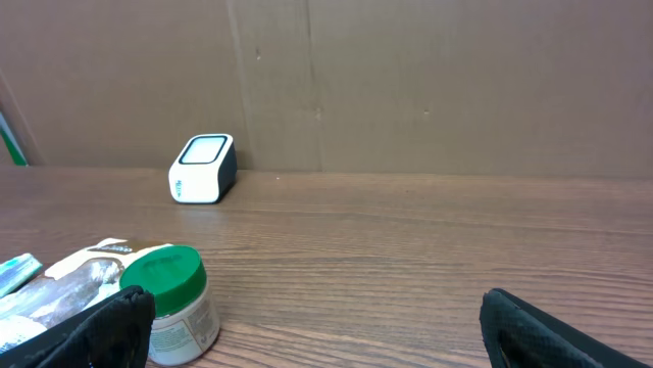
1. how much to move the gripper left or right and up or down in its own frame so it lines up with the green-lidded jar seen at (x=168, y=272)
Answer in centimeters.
Left: 13.0 centimeters / down: 11.1 centimeters.
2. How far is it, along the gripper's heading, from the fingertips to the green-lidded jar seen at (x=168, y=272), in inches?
Around 5.7 inches.
